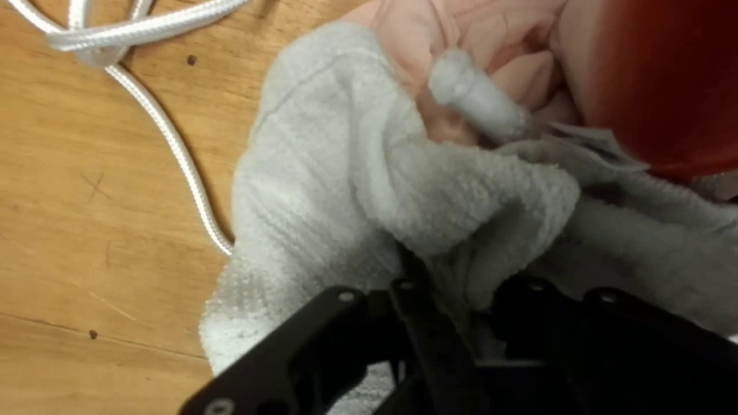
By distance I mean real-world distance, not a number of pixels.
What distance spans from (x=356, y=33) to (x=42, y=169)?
17.7 centimetres

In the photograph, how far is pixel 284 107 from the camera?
6.28 inches

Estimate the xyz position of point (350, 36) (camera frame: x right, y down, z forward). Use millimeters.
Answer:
(-7, -64, 156)

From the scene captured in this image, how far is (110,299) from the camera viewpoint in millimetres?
239

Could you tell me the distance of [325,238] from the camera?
155 millimetres

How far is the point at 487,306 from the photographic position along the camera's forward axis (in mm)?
139

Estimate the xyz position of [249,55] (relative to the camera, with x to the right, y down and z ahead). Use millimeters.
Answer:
(-55, -70, 192)

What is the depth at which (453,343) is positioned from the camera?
0.306 ft

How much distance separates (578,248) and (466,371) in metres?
0.079

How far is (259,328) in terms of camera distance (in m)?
0.149

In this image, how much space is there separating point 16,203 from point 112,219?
0.167 feet

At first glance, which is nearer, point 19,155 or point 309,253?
point 309,253

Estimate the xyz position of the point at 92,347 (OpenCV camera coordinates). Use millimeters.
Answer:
(-165, 81, 251)

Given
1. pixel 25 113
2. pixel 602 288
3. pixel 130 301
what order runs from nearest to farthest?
pixel 602 288, pixel 25 113, pixel 130 301

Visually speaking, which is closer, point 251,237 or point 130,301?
point 251,237

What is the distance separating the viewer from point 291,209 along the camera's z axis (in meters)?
0.157

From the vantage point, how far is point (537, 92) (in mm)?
170

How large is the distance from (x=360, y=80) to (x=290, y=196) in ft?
0.162

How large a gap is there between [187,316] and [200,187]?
80 millimetres

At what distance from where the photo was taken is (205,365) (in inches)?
9.90

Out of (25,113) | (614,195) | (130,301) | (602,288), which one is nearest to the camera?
(602,288)

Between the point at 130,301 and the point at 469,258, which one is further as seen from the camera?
the point at 130,301

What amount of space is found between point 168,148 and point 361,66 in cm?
11.3
